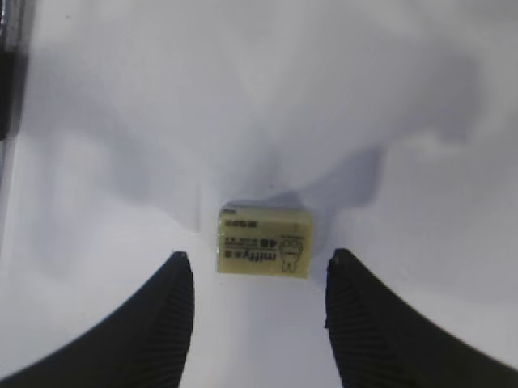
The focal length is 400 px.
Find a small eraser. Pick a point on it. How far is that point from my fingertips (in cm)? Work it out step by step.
Where the fingertips would meet: at (257, 262), depth ≈ 12.1 cm
Small eraser: at (261, 240), depth ≈ 13.4 cm
Forward = object depth − fingertip depth = 13.4 − 12.1 = 1.3 cm
Right of the fingertips ≈ 0.1 cm
Down from the fingertips ≈ -0.5 cm
Straight-line distance = √(forward² + right² + down²) = √(1.3² + 0.1² + (-0.5)²) = 1.4 cm
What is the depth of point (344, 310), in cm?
9.9
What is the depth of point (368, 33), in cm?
12.7
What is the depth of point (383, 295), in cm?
9.0
